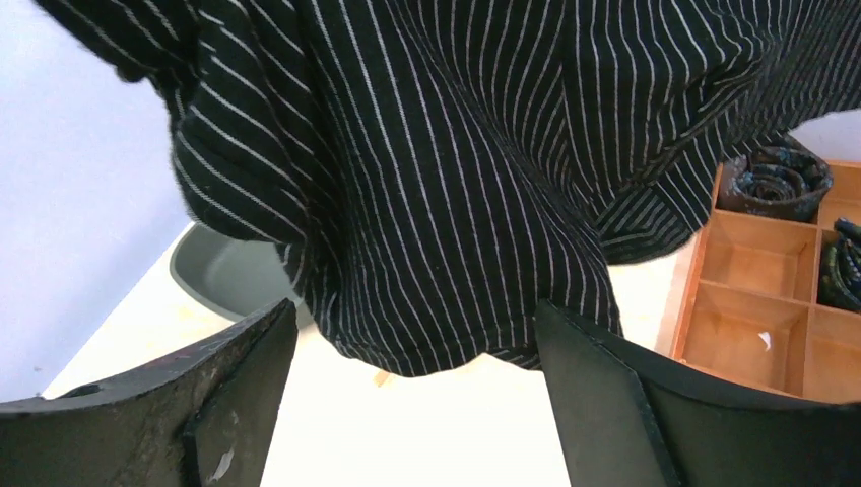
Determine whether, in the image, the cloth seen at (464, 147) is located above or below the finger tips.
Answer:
Above
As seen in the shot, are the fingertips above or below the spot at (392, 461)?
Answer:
Above
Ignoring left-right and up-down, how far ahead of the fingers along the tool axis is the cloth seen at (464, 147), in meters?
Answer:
0.006 meters
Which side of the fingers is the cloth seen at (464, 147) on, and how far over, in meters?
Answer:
Right 0.012 meters
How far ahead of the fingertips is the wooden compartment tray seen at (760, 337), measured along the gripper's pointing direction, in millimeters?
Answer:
108 millimeters
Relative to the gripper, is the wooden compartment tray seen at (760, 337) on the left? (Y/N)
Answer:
N
